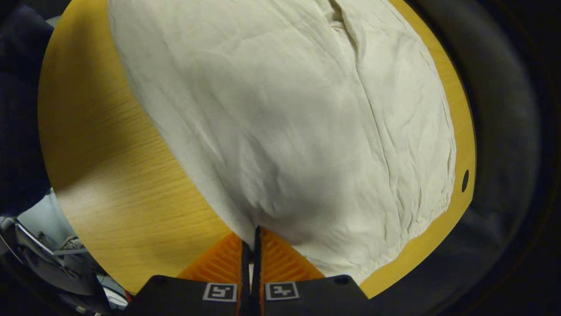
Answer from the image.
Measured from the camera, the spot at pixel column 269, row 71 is 5.3 inches away.
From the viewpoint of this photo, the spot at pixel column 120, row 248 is 5.1 inches away.
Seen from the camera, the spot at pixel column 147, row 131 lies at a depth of 4.9 inches.
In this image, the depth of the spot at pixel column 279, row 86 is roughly 5.5 inches.
